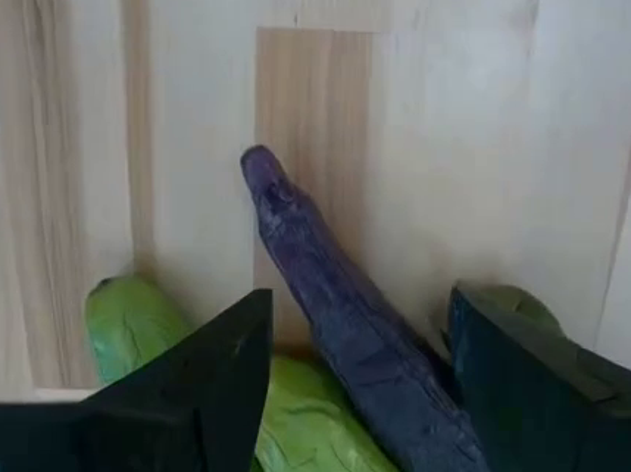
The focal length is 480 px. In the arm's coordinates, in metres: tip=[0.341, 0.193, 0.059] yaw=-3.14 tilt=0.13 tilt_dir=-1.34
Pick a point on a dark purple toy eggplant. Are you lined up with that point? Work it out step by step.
Dark purple toy eggplant: pixel (346, 327)
Where the gripper would land: (351, 239)
Gap right in the picture ~ -0.002 m
Gap up in the picture ~ -0.021 m
Picture right, in the arm's axes = (cos(yaw), sin(yaw)) = (cos(-3.14), sin(-3.14)) = (-1.000, -0.002)
Picture up, in the arm's axes = (-sin(yaw), cos(yaw)) = (0.002, -1.000)
Move = gap right * picture right + gap up * picture up = -0.002 * (-1.000, -0.002) + (-0.021) * (0.002, -1.000) = (0.002, 0.021) m
Goal = tip + move = (0.341, 0.193) + (0.002, 0.021) = (0.343, 0.214) m
Distance to move = sqrt(0.002**2 + 0.021**2) = 0.021 m
Lined up (within 0.02 m)? 0.021 >= 0.02, so no
